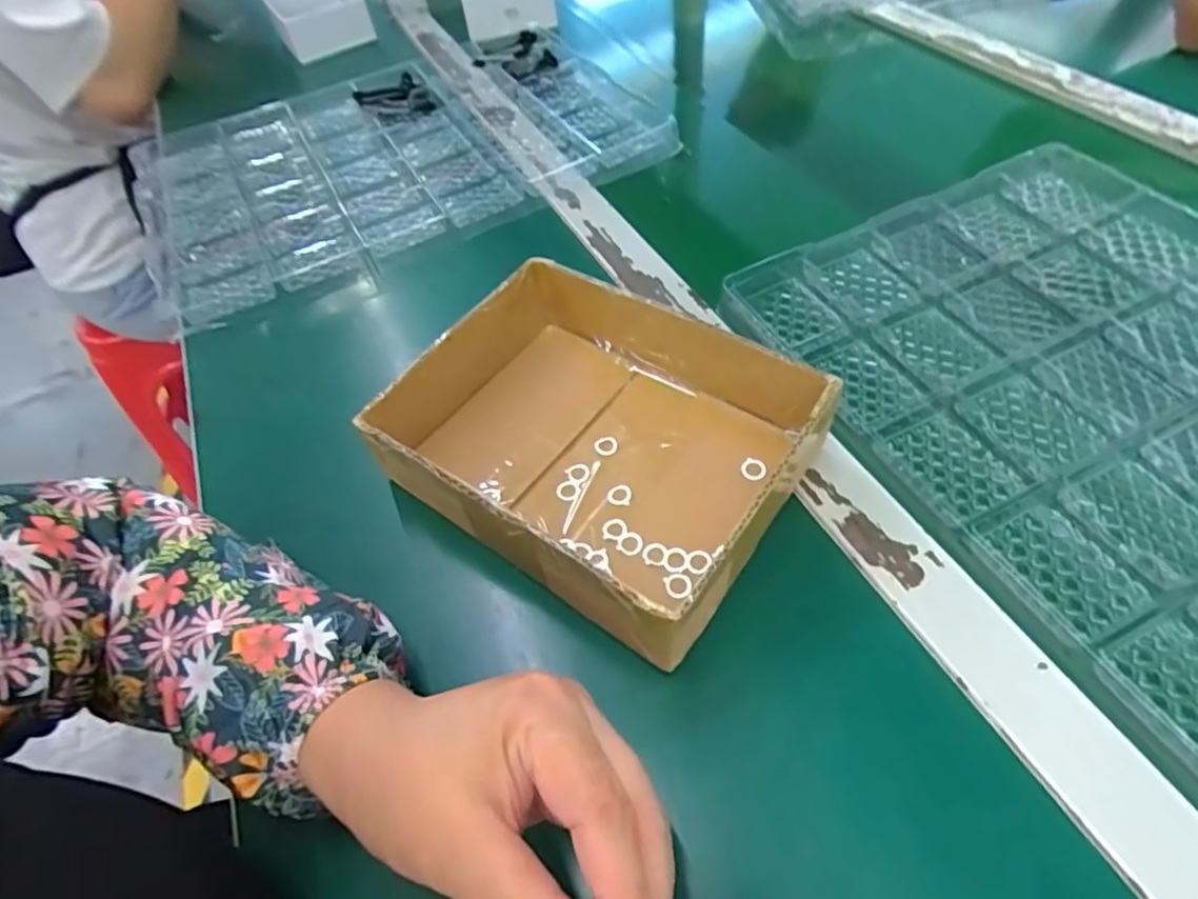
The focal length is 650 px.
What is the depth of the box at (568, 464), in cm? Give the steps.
Endpoints: (451, 326), (765, 535)
Physical size ≈ 20.4 cm
Size in pixels = √((765 − 451)² + (535 − 326)²) = 377 px
Distance from the camera = focal length × physical size / size in pixels = 650 × 20.4 / 377 = 35.2 cm
